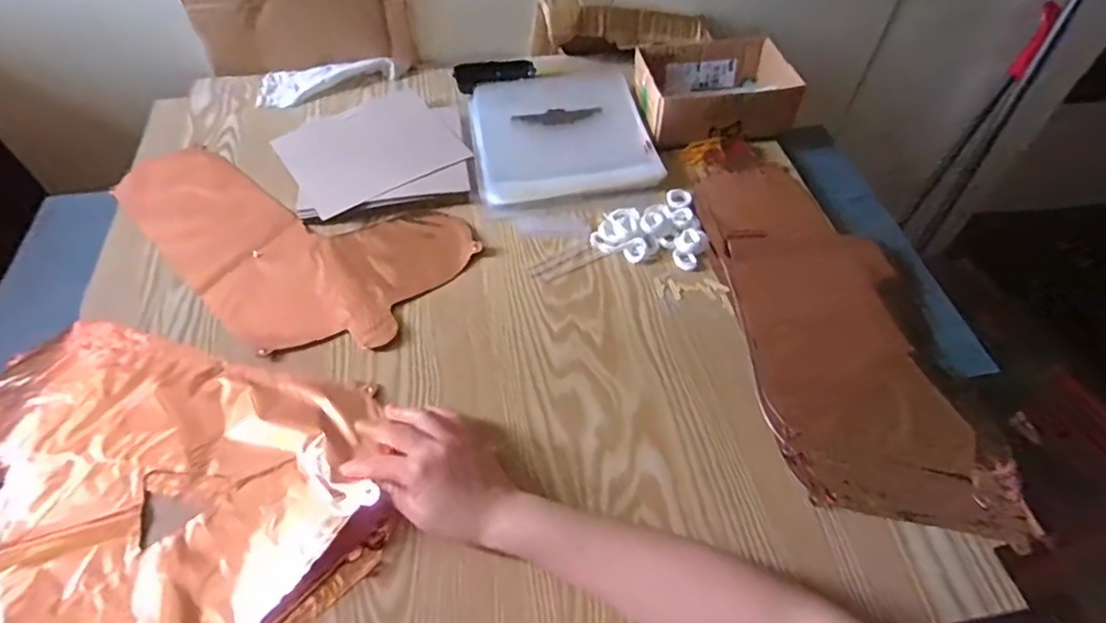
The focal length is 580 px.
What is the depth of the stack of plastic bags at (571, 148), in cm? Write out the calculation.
Edge pixels: (473, 151), (647, 129)
Real span ≈ 22.3 cm
Span in the image = √((647 − 473)² + (151 − 129)²) = 175 px
Depth = focal length × real span / span in the image = 580 × 22.3 / 175 = 73.9 cm
